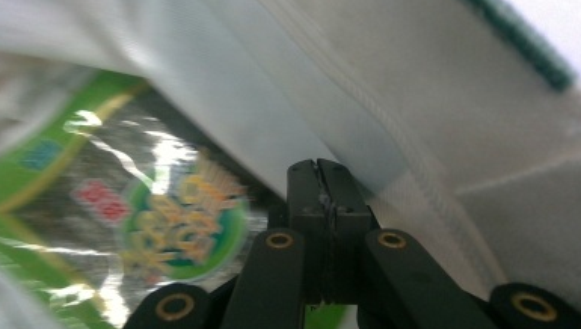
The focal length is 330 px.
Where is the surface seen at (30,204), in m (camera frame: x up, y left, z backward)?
(-0.015, 0.098, -0.122)

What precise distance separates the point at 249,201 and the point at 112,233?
0.054 metres

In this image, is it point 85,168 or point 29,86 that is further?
point 29,86

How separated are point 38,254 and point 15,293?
0.108 ft

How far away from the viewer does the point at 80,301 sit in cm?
11.4

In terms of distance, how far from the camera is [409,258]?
0.065 metres

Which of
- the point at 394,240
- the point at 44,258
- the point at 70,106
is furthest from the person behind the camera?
the point at 70,106

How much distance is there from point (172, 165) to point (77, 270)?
5.2 centimetres

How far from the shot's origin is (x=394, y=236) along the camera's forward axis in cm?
7.2

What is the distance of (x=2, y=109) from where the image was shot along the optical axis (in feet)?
0.483

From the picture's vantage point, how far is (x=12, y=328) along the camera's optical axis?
12.9 centimetres

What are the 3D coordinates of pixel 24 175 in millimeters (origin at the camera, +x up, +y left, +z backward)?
(-4, 102, -124)

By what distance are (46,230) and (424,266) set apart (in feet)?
0.427

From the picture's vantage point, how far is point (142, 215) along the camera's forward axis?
0.130 m

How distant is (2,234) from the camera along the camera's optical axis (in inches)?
4.59

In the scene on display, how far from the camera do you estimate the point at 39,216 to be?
12.1 cm

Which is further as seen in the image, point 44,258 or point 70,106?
point 70,106

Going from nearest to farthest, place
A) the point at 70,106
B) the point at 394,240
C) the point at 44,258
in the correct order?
the point at 394,240 → the point at 44,258 → the point at 70,106

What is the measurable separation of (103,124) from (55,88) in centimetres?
4.2

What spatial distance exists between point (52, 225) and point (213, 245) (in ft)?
0.198

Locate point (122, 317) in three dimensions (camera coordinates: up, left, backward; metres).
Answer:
(-0.055, 0.060, -0.115)

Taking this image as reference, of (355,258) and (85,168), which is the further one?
(85,168)

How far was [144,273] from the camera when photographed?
0.400 ft
